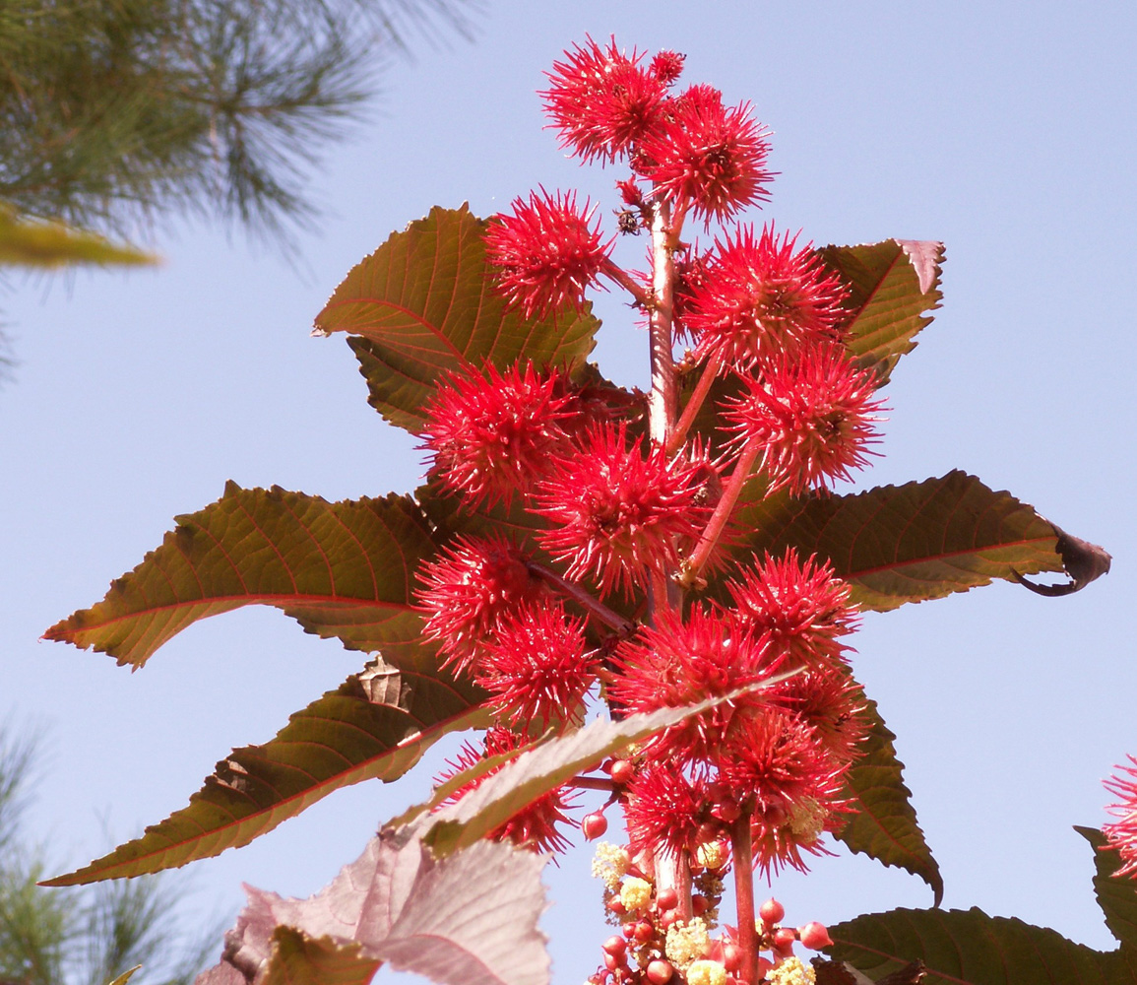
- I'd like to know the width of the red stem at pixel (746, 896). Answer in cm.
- Around 0.3cm, I'd say.
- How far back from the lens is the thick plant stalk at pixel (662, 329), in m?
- 0.359m, roughly.
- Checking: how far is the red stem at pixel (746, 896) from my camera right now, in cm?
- About 29.4cm.
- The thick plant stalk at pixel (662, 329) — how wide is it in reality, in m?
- It measures about 0.004m.
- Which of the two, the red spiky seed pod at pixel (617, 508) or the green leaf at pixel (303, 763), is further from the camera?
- That's the green leaf.
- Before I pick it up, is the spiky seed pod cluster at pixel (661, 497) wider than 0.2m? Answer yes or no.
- no
